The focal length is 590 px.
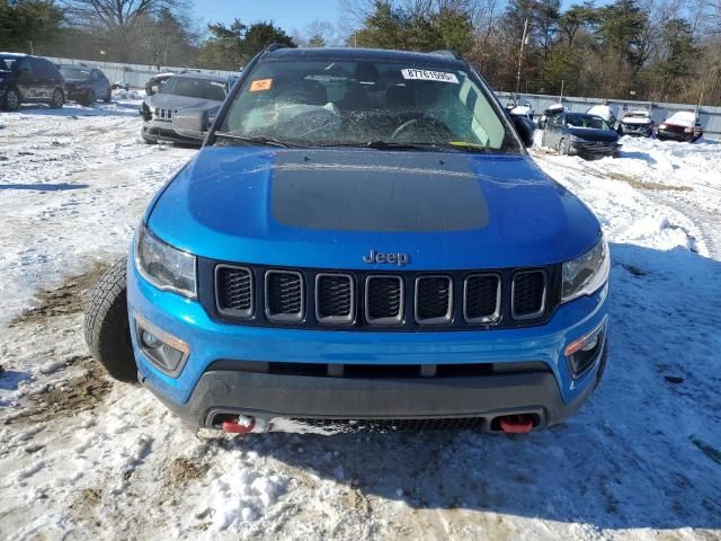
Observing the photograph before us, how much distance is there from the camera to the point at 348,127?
10.6ft

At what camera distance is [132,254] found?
234 cm

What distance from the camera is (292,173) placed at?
8.35 ft

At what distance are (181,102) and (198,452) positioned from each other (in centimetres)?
1127

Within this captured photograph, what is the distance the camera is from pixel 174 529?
6.95 ft

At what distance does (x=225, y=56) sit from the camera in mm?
45906

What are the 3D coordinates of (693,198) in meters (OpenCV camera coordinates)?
(5.95, -1.28, 10.58)

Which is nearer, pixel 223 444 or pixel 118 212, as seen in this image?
pixel 223 444

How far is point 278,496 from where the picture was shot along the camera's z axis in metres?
2.28

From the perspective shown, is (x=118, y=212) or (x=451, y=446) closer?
(x=451, y=446)

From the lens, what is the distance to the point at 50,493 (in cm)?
225

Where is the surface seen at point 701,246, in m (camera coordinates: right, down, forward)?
(3.82, -0.27, 6.64)

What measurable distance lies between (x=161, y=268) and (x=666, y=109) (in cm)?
4183

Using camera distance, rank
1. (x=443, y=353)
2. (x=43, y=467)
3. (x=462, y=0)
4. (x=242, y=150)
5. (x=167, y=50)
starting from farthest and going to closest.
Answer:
(x=167, y=50) > (x=462, y=0) > (x=242, y=150) > (x=43, y=467) > (x=443, y=353)

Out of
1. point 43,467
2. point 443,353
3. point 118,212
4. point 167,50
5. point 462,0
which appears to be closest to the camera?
point 443,353

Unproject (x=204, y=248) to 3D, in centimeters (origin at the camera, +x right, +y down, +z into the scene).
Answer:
(-53, -7, 202)

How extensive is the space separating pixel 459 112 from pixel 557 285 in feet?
5.65

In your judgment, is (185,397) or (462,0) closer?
(185,397)

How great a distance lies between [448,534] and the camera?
2.17 metres

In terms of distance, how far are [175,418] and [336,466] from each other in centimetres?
81

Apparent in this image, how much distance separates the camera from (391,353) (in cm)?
197

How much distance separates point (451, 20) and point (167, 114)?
30.9m

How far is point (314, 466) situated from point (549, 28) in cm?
5934
